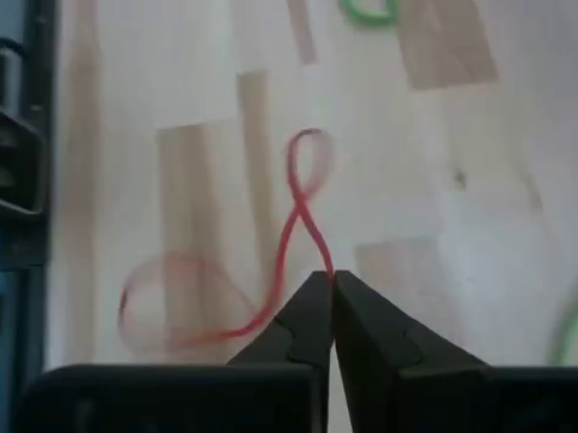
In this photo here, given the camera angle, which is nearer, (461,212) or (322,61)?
(461,212)

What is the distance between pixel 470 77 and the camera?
0.651ft

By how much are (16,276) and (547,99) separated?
266mm

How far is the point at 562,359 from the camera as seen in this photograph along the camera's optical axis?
159mm

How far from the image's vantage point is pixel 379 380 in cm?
6.6

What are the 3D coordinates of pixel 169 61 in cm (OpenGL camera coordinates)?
(-6.4, 8.2, -20.9)

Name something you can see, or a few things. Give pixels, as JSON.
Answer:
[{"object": "strand", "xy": [325, 249]}, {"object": "red band", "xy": [301, 203]}]

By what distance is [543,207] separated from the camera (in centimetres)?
17.8

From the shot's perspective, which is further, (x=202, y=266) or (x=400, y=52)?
(x=400, y=52)

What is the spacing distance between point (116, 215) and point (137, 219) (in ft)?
0.036

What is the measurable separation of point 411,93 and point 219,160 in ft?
0.334

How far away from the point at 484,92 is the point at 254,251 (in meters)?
0.140

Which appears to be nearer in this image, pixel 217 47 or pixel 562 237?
pixel 562 237

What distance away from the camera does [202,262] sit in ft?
0.583

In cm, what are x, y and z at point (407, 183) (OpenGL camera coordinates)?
(5.6, 1.6, -18.4)

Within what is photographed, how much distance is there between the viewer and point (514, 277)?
169 millimetres

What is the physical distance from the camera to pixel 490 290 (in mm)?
168

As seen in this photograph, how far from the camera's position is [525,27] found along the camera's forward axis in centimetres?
20.5
